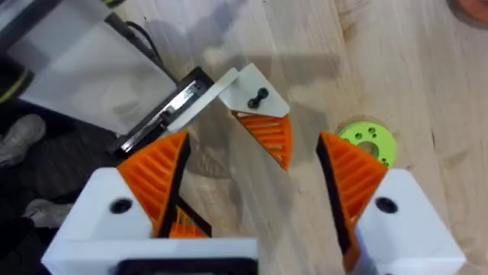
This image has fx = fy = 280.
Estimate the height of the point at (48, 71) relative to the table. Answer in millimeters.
275 millimeters
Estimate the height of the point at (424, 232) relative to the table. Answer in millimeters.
334 millimeters
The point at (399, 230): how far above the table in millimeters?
334 millimeters
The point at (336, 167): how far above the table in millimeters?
300 millimeters
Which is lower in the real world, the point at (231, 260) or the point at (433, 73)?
the point at (433, 73)
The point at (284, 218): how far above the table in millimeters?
0 millimeters
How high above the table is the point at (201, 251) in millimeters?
346 millimeters
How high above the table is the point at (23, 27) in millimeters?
298 millimeters
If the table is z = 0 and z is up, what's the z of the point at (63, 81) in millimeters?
266 millimeters
